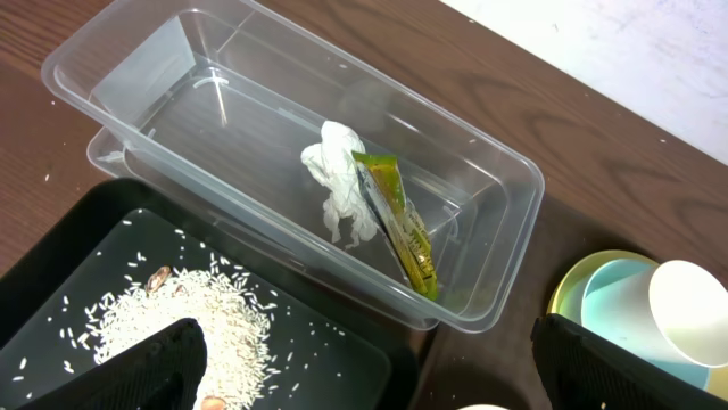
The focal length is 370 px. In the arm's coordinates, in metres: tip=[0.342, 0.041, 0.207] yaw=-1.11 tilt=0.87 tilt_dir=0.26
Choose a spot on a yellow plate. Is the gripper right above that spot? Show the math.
Yellow plate: pixel (589, 263)
Spot straight below the gripper: (301, 350)
Offset right in the picture ≈ 0.258 m
Offset up in the picture ≈ 0.077 m
Picture right, in the arm's axes = (cos(yaw), sin(yaw)) = (cos(-1.11), sin(-1.11)) = (0.445, -0.896)
Picture up, in the arm's axes = (-sin(yaw), cos(yaw)) = (0.896, 0.445)
Move = offset right × picture right + offset up × picture up = 0.258 × (0.445, -0.896) + 0.077 × (0.896, 0.445) = (0.184, -0.197) m
Goal = tip + move = (0.342, 0.041) + (0.184, -0.197) = (0.526, -0.156) m
Length of the move = √(0.184² + (-0.197)²) = 0.270 m
Lined up (within 0.02 m)? 0.270 ≥ 0.02, so no
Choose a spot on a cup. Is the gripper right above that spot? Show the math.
Cup: pixel (655, 312)
Spot straight below the gripper: (301, 350)
Offset right in the picture ≈ 0.237 m
Offset up in the picture ≈ 0.025 m
Picture right, in the arm's axes = (cos(yaw), sin(yaw)) = (cos(-1.11), sin(-1.11)) = (0.445, -0.896)
Picture up, in the arm's axes = (-sin(yaw), cos(yaw)) = (0.896, 0.445)
Move = offset right × picture right + offset up × picture up = 0.237 × (0.445, -0.896) + 0.025 × (0.896, 0.445) = (0.128, -0.201) m
Goal = tip + move = (0.342, 0.041) + (0.128, -0.201) = (0.470, -0.160) m
Length of the move = √(0.128² + (-0.201)²) = 0.238 m
Lined up (within 0.02 m)? 0.238 ≥ 0.02, so no
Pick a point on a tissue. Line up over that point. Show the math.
Tissue: pixel (327, 158)
Spot straight below the gripper: (301, 350)
Offset right in the picture ≈ 0.007 m
Offset up in the picture ≈ 0.147 m
Picture right, in the arm's axes = (cos(yaw), sin(yaw)) = (cos(-1.11), sin(-1.11)) = (0.445, -0.896)
Picture up, in the arm's axes = (-sin(yaw), cos(yaw)) = (0.896, 0.445)
Move = offset right × picture right + offset up × picture up = 0.007 × (0.445, -0.896) + 0.147 × (0.896, 0.445) = (0.135, 0.059) m
Goal = tip + move = (0.342, 0.041) + (0.135, 0.059) = (0.477, 0.100) m
Length of the move = √(0.135² + 0.059²) = 0.147 m
Lined up already (within 0.02 m)? 0.147 ≥ 0.02, so no
